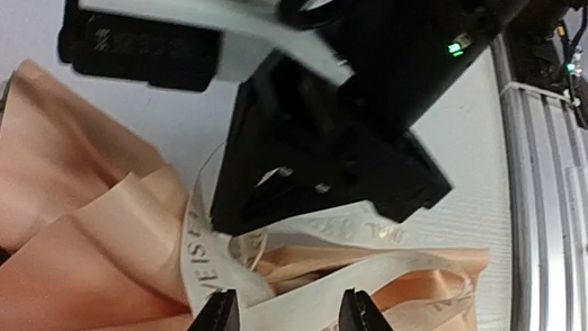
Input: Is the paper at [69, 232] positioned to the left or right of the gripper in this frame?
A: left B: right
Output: A
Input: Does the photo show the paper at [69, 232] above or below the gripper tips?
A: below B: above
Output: B
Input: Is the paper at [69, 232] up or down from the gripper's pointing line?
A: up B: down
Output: B
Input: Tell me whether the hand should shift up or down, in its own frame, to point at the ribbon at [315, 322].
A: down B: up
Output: A
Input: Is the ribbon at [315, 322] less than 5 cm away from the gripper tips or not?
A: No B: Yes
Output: A
